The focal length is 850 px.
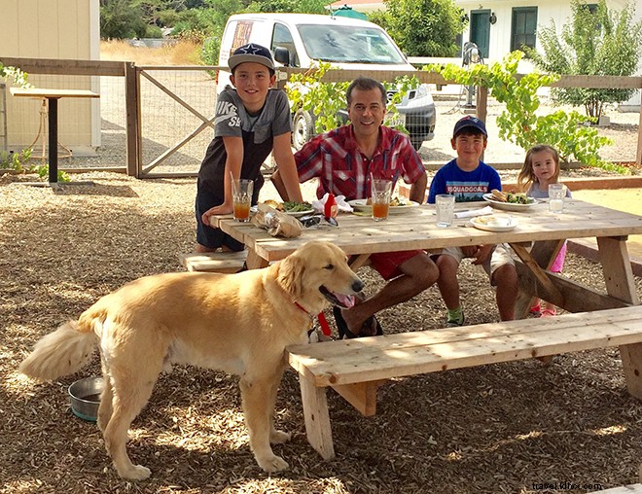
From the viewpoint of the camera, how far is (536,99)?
36.8ft

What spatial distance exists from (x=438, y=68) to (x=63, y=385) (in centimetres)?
808

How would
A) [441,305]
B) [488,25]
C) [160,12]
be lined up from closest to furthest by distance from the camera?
[441,305] → [488,25] → [160,12]

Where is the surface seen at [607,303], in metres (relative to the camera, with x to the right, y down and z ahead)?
(1.63, 0.32, 4.84)

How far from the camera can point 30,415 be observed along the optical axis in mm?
4035

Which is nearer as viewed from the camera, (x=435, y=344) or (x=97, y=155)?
(x=435, y=344)

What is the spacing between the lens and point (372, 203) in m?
4.52

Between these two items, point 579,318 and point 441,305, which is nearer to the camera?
point 579,318

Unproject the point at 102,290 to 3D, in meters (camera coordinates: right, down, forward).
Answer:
(-1.54, 0.31, 6.01)

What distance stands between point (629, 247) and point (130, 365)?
217 inches

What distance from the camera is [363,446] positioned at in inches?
150

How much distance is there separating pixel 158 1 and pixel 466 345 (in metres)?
54.6

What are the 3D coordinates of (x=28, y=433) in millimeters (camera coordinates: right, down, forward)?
(-1327, 846, 3863)

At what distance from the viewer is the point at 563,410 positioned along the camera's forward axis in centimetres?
430

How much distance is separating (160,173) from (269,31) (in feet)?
12.3

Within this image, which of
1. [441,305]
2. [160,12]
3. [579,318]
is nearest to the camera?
[579,318]

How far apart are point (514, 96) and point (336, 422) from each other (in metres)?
8.08

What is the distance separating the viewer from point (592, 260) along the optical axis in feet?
23.8

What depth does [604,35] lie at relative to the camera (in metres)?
20.2

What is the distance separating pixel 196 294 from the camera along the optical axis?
3.49 metres

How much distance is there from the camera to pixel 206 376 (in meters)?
4.57

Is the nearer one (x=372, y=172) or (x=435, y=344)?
(x=435, y=344)

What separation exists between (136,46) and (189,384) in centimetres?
4135
